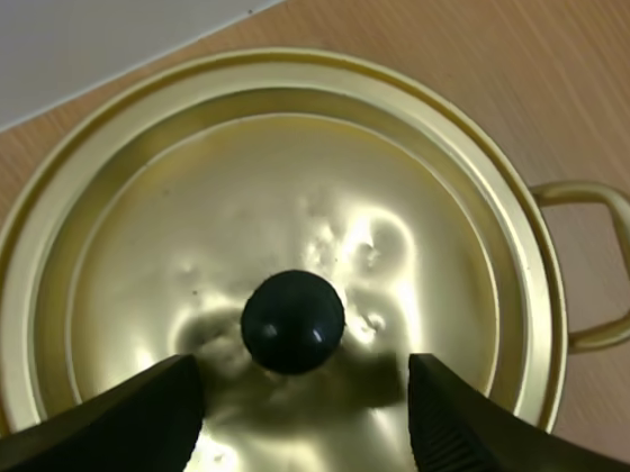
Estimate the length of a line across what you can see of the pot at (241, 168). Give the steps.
Actual size ≈ 17.4 cm
Edges: (31, 183), (555, 413)
Size in the image = √((555 − 31)² + (413 − 183)²) = 572 px
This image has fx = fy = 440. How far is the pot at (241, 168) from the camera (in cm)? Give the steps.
Depth = focal length × actual size / size in the image = 440 × 17.4 / 572 = 13.4 cm
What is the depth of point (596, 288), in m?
0.220
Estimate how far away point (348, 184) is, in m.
0.141
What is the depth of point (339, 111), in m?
0.142
